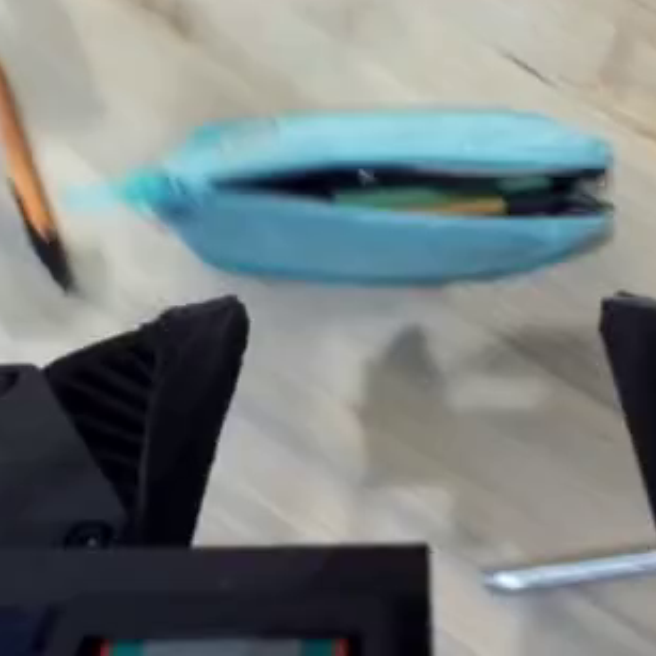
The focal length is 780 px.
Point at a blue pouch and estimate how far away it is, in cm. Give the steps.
Position in the image: (392, 197)
Edges: (365, 112), (365, 283)
Size in pixels = 283 - 112 = 171 px
Physical size: about 8.9 cm
Distance from the camera = focal length * physical size / size in pixels = 780 * 8.9 / 171 = 40.6 cm
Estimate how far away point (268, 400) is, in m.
0.435
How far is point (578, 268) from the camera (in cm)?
42.6
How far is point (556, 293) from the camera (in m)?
0.425
